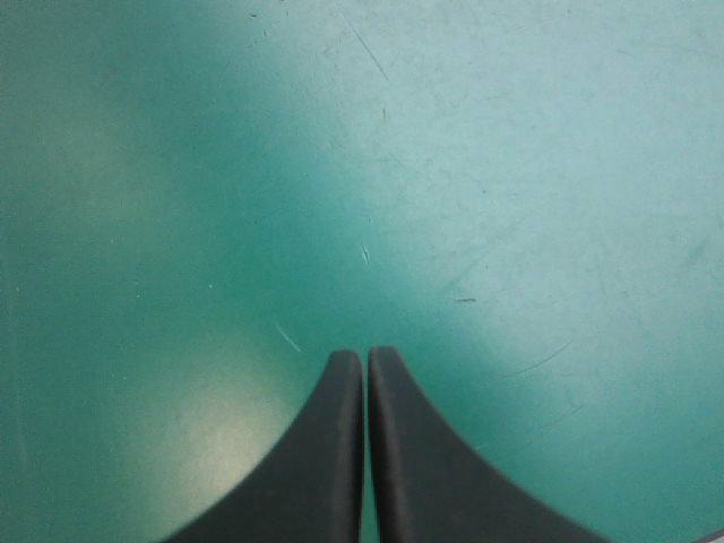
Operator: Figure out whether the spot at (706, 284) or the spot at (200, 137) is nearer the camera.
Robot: spot at (706, 284)
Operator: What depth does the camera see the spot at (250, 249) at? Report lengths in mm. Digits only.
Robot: 279
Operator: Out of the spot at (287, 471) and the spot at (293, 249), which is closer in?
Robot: spot at (287, 471)
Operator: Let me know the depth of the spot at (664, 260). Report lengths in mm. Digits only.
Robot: 248
